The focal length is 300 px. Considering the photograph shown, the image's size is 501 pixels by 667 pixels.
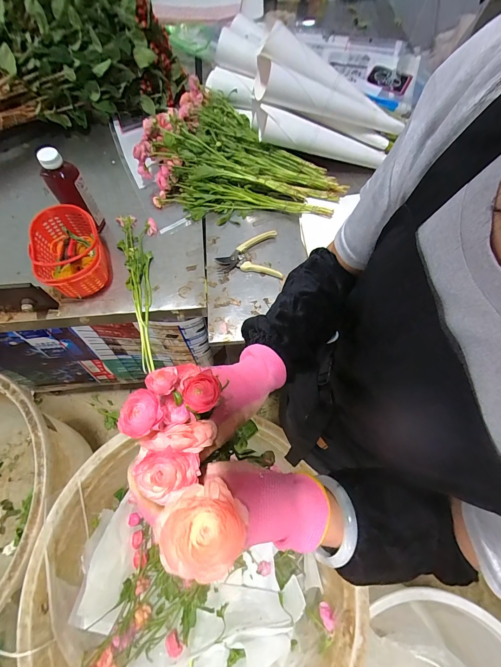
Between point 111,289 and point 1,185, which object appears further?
point 1,185

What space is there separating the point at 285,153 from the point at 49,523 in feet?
3.660

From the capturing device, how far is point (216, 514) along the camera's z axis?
0.184 m

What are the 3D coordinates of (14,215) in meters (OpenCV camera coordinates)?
(-0.638, -0.321, 0.813)

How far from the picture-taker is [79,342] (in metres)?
0.959

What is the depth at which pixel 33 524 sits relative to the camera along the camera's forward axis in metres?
0.705

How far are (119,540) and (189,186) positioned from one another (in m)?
1.031

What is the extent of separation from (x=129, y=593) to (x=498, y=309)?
107.2 cm

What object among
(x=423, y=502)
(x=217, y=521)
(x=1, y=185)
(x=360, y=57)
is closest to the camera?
(x=217, y=521)

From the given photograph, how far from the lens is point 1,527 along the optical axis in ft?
3.928

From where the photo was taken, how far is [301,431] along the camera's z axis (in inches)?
19.63

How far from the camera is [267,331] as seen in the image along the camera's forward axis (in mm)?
310

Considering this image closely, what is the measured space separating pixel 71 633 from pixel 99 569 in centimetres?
12.5

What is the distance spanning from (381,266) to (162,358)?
89.1 cm

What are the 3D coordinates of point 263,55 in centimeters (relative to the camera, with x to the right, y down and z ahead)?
(3.3, -69.5, 75.1)

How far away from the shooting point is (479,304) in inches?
7.78

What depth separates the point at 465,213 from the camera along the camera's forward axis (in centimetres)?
20.4

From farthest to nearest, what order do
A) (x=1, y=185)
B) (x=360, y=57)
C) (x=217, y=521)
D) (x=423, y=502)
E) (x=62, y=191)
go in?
(x=360, y=57), (x=1, y=185), (x=62, y=191), (x=423, y=502), (x=217, y=521)

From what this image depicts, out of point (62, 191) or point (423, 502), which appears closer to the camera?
point (423, 502)

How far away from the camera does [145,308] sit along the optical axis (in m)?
0.703

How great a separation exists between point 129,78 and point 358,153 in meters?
0.846

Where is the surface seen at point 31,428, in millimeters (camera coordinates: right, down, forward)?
(-579, 251, 794)

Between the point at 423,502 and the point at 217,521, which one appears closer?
the point at 217,521
